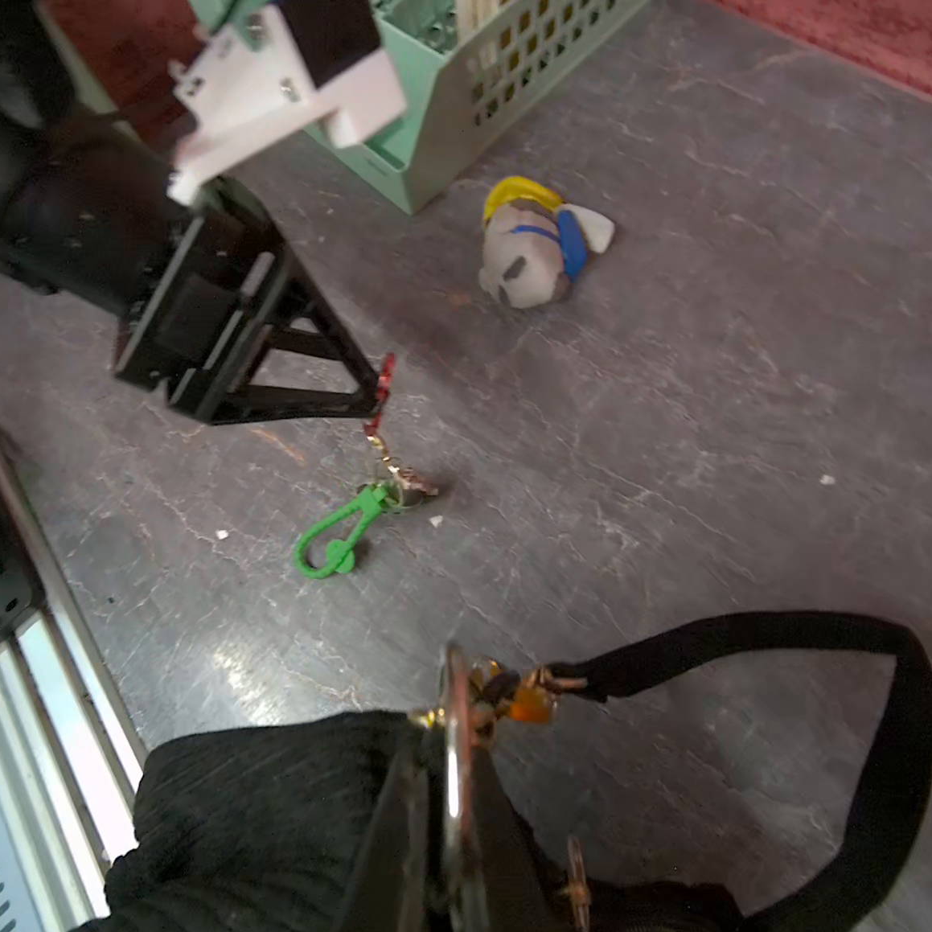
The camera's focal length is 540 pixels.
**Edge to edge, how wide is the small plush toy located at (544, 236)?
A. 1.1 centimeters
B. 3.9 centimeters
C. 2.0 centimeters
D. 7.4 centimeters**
D.

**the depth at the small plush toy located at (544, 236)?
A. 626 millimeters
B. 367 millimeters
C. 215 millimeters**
B.

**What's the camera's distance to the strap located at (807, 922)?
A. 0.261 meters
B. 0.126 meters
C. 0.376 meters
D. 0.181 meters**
A.

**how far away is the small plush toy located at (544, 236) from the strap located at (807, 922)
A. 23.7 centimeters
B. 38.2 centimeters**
B.

